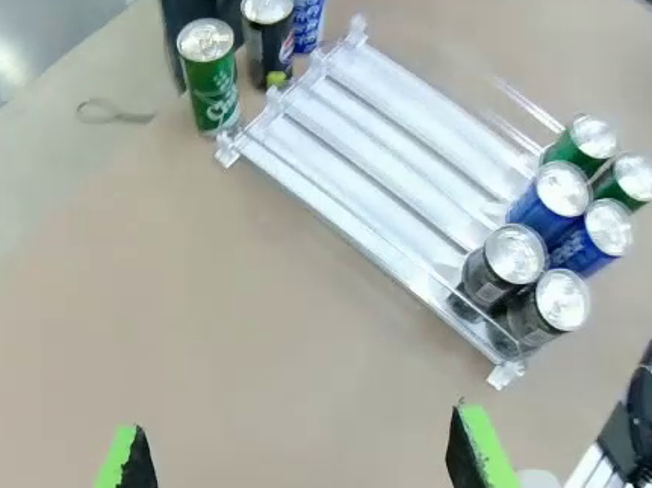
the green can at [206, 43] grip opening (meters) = 0.048
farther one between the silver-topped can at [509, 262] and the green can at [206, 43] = green can
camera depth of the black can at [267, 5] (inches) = 20.2
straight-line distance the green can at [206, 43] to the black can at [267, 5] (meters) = 0.090
